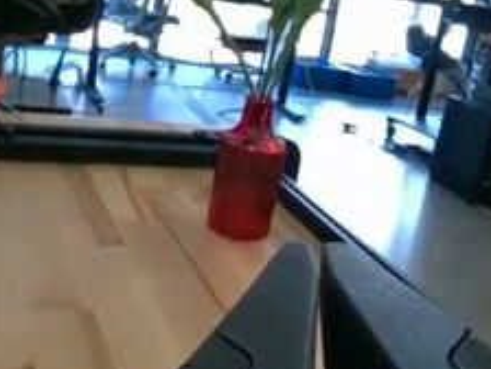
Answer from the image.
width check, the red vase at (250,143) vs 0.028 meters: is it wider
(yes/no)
yes

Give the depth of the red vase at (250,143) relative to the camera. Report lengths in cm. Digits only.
62.4

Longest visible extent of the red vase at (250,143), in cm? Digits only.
12.4

